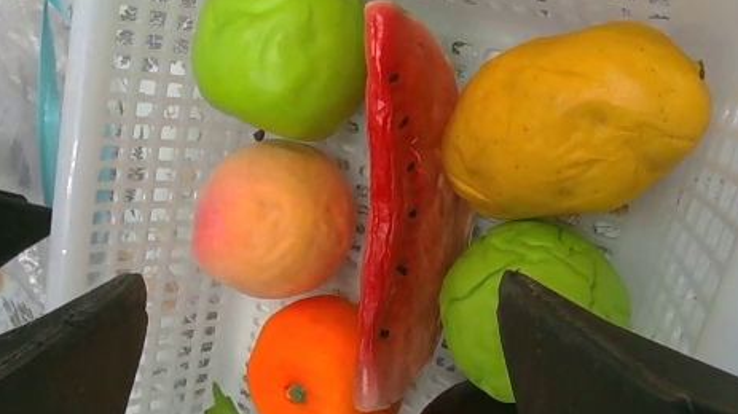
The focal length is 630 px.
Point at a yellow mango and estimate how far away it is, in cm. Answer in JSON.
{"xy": [569, 123], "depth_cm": 19.8}
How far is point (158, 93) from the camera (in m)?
0.290
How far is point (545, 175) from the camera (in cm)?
20.5
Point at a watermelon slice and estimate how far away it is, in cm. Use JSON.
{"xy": [420, 223], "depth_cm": 24.7}
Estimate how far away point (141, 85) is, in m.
0.284
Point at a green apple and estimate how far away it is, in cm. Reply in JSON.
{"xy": [279, 56], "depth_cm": 24.0}
